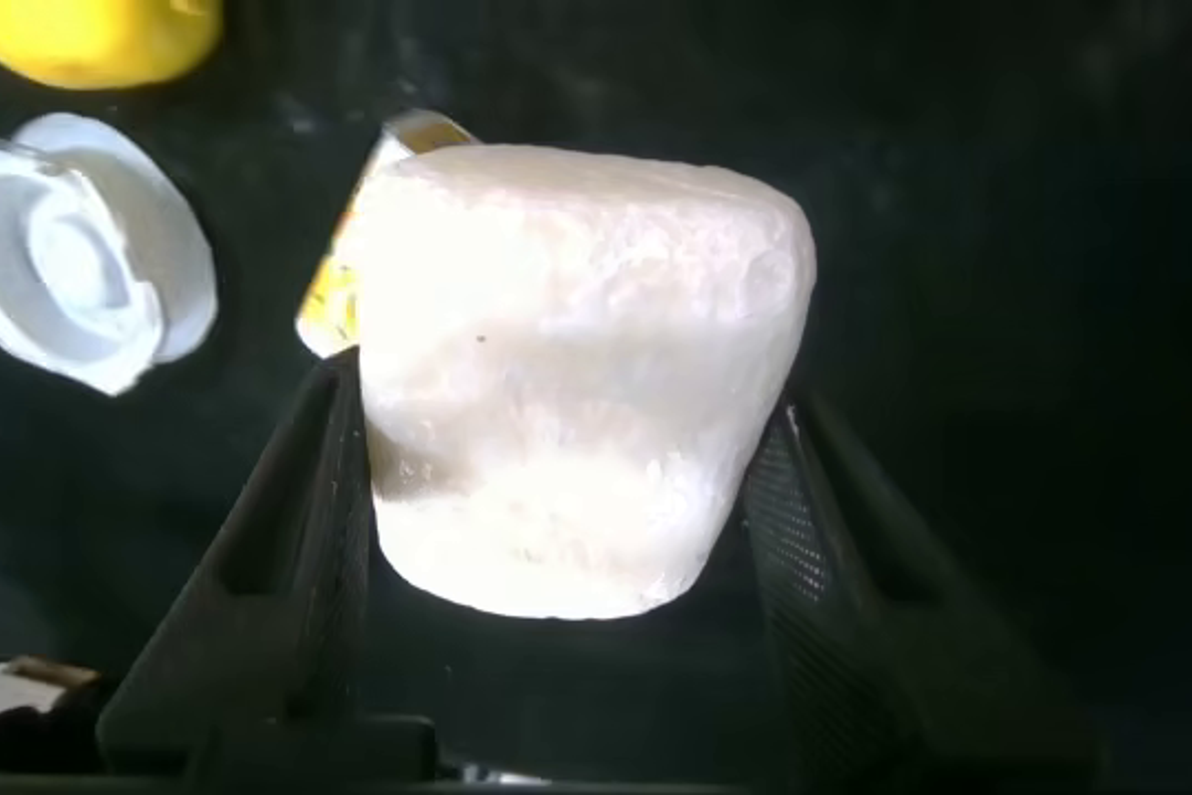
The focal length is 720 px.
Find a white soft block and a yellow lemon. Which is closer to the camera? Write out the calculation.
White soft block: at (586, 283), depth ≈ 9.5 cm
Yellow lemon: at (76, 43), depth ≈ 20.2 cm
Comparison: 9.5 < 20.2
Answer: white soft block
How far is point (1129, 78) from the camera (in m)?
0.168
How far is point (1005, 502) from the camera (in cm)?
23.0
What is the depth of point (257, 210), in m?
0.267
